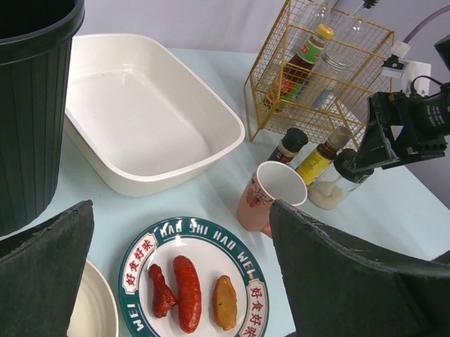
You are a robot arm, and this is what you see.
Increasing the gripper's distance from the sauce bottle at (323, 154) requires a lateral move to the left.
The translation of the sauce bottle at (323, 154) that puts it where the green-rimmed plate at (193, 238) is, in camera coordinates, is 22.4 centimeters left, 12.6 centimeters down and 7.0 centimeters back.
